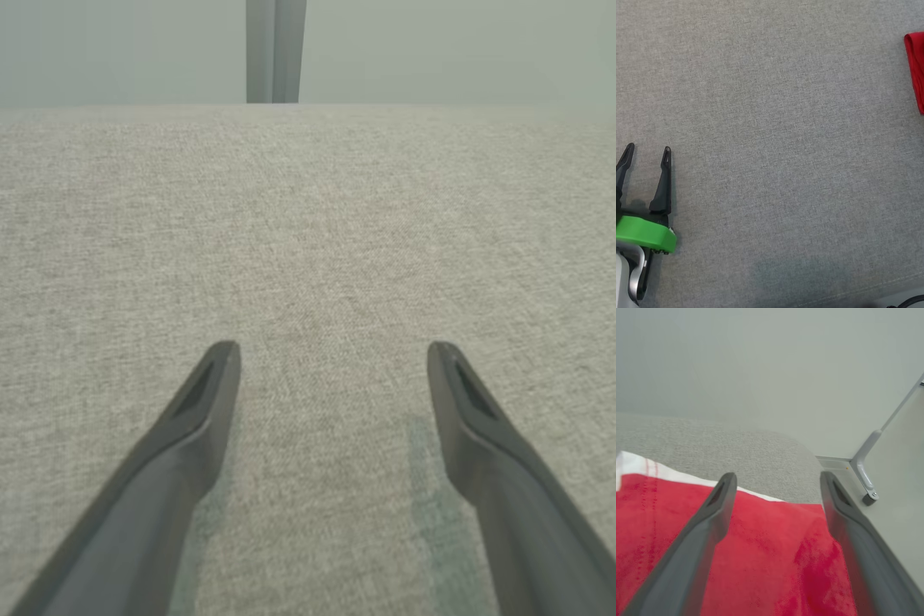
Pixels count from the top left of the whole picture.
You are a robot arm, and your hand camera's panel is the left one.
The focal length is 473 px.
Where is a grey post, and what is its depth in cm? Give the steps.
Position in the image: (275, 49)
Opposite edges: (247, 52), (302, 52)
Apparent size = 302 - 247 = 55 px
Actual size ≈ 6.3 cm
Distance = focal length · actual size / apparent size = 473 · 6.3 / 55 = 54.2 cm
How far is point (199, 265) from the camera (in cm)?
14.3
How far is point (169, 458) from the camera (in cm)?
7.8
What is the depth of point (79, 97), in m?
0.48
